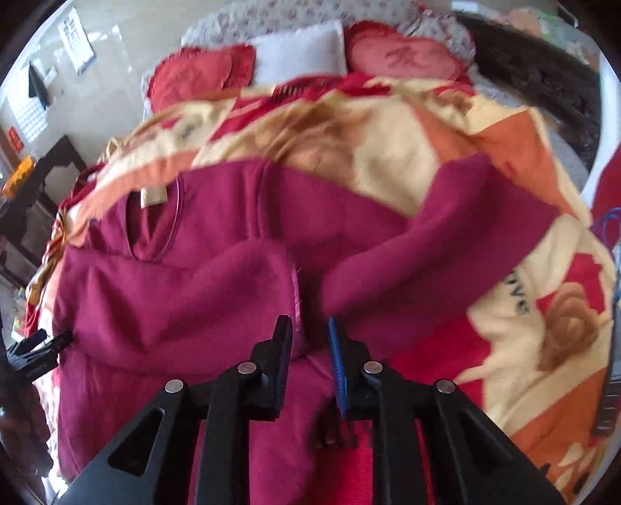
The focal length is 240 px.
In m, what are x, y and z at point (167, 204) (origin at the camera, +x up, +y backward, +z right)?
(0.061, -0.220, -0.155)

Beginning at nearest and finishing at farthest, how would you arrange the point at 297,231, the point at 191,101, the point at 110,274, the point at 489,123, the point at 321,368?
1. the point at 321,368
2. the point at 297,231
3. the point at 110,274
4. the point at 489,123
5. the point at 191,101

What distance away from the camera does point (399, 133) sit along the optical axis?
0.704ft

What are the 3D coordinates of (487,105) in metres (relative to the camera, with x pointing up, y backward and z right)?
(0.273, -0.265, 0.308)

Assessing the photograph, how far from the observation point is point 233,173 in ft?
0.64

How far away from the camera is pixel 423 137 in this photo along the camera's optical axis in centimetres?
20.9

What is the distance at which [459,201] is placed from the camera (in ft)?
0.43

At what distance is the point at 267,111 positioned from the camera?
0.934ft

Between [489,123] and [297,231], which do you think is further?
[489,123]

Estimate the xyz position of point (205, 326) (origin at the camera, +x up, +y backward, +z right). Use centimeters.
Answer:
(-4.7, -15.7, -7.7)

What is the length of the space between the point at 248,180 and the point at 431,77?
65.6 centimetres

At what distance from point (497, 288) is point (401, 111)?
0.22 m

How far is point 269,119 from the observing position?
0.23 meters

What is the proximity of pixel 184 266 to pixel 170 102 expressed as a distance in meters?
0.67

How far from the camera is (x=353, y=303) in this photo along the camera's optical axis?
0.14m

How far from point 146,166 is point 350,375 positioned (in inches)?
14.29

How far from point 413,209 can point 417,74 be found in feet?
1.96

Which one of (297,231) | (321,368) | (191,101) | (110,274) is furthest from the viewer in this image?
(191,101)

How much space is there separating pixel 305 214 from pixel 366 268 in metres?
0.07

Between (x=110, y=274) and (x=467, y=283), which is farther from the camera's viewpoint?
(x=110, y=274)

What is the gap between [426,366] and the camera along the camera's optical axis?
132mm

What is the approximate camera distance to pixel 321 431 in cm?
12.1

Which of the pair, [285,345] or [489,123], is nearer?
[285,345]
